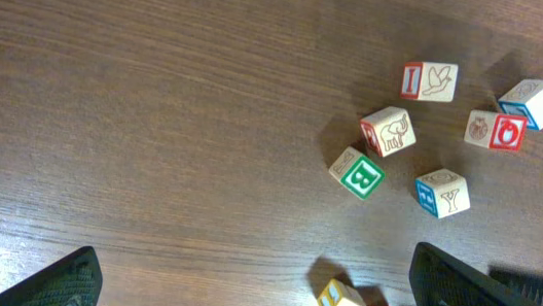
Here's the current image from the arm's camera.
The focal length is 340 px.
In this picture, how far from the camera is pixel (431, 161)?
32.1 centimeters
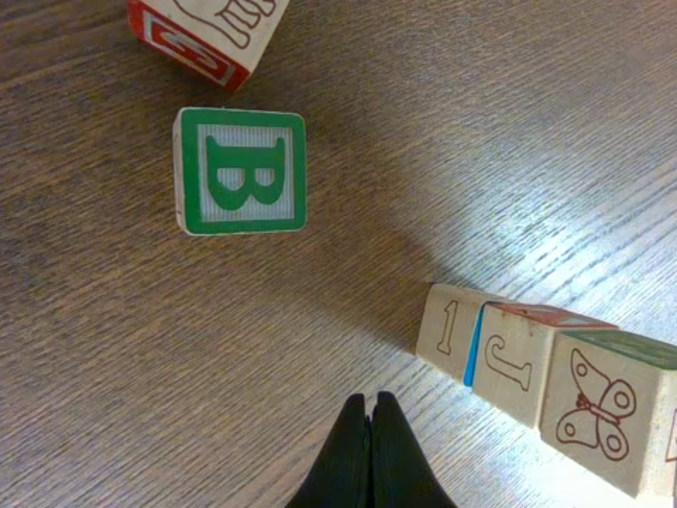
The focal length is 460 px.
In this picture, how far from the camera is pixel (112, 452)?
14.2 centimeters
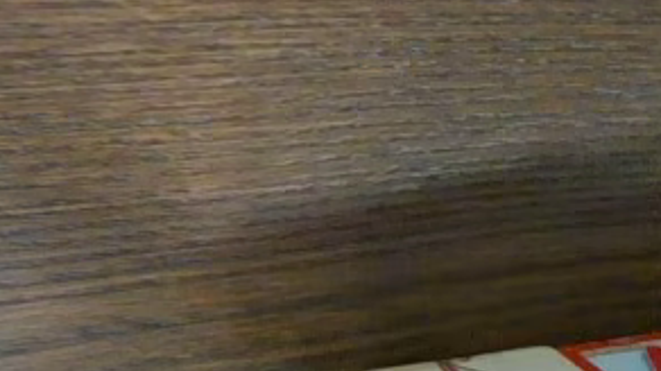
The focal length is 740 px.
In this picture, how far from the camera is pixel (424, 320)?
11.2 centimeters
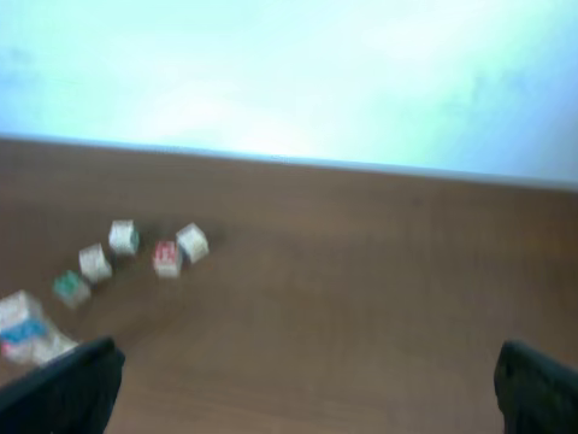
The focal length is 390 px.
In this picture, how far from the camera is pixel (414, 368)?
47.0 centimeters
